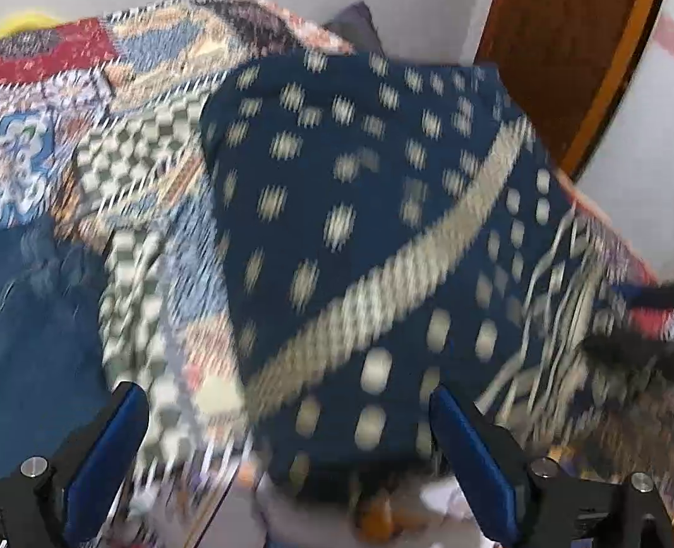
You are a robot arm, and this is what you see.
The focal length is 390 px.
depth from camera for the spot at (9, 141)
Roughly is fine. From the viewpoint of this photo, the spot at (9, 141) is 11in away.
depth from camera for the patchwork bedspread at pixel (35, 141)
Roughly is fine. From the viewpoint of this photo, the patchwork bedspread at pixel (35, 141) is 12in away.
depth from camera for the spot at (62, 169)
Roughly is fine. From the viewpoint of this photo, the spot at (62, 169) is 11in away.
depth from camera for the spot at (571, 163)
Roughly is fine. From the viewpoint of this photo, the spot at (571, 163) is 42in away.
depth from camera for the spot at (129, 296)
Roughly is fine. From the viewpoint of this photo, the spot at (129, 296) is 8in away.
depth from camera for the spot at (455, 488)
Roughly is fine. From the viewpoint of this photo, the spot at (455, 488) is 6in away.
